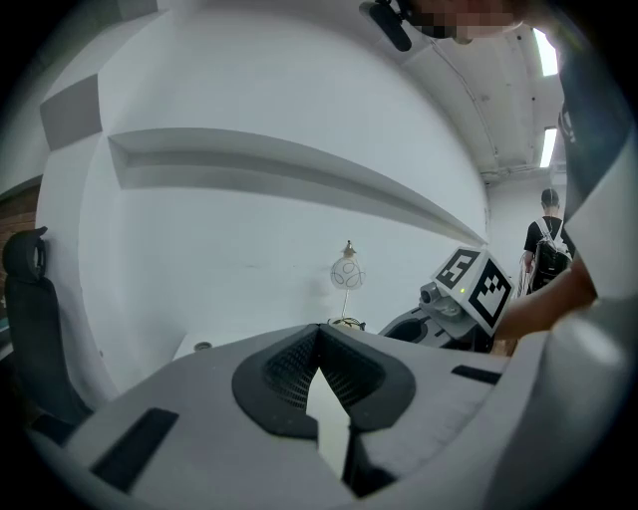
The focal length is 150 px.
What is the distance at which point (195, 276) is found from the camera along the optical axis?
0.47 meters

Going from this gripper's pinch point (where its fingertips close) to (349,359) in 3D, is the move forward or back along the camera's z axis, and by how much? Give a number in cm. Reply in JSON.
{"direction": "back", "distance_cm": 3.5}

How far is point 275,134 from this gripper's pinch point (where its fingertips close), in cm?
51.7

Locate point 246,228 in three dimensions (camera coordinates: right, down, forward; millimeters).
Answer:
(-266, -95, 530)

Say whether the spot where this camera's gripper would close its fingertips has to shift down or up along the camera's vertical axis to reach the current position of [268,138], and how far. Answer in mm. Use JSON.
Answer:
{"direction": "up", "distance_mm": 410}

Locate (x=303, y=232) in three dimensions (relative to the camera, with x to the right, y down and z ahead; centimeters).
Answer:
(-6.0, -8.9, 62.2)

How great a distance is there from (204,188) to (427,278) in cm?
154.0

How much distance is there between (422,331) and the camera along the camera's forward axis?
150mm

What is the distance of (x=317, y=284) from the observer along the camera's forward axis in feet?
2.21

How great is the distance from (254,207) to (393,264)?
82.2 centimetres

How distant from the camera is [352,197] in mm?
702

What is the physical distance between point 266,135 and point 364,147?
37.8 cm

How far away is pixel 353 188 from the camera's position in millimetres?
698

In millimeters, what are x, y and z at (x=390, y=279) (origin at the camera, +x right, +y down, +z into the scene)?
(452, 160, 881)

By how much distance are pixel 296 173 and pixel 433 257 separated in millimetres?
1248

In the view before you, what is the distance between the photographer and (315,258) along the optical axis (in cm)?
65.7

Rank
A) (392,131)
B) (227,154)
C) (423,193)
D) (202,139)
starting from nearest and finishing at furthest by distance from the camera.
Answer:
(202,139), (227,154), (392,131), (423,193)

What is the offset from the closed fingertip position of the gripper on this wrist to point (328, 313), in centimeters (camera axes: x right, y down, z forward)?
(4.5, 24.3, 60.9)

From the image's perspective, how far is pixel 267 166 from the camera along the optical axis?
0.53 meters

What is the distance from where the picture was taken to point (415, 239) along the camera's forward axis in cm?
95.7

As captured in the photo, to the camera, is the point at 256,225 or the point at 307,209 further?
the point at 307,209

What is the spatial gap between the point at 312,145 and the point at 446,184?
106.4cm

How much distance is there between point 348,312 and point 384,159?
2.515ft

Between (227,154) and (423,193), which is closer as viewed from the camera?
(227,154)

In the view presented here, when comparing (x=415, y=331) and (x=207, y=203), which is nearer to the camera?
(x=415, y=331)

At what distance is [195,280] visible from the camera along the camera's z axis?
0.47m

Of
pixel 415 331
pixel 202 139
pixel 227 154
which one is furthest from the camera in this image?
pixel 227 154
